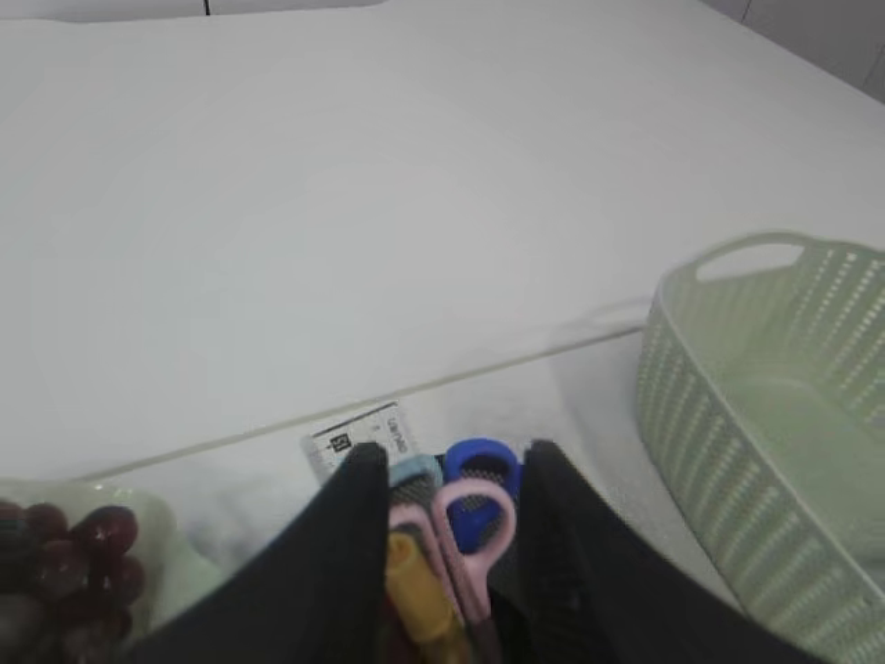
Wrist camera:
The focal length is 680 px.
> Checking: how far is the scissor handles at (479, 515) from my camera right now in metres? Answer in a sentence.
It's about 0.228 meters away.
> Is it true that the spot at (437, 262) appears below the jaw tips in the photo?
No.
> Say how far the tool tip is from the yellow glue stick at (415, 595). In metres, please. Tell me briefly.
0.085 meters in a straight line.
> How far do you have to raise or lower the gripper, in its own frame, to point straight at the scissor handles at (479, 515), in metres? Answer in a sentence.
The up/down move of the end effector in its own frame that lines it up with the scissor handles at (479, 515) is 0.073 meters down.
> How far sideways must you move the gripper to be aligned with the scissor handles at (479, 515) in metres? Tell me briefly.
0.009 meters to the right.
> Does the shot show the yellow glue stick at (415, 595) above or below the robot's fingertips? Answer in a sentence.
In the shot, the yellow glue stick at (415, 595) is below the robot's fingertips.
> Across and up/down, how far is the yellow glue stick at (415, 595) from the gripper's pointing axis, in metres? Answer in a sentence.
It's 0.010 meters to the left and 0.070 meters down.
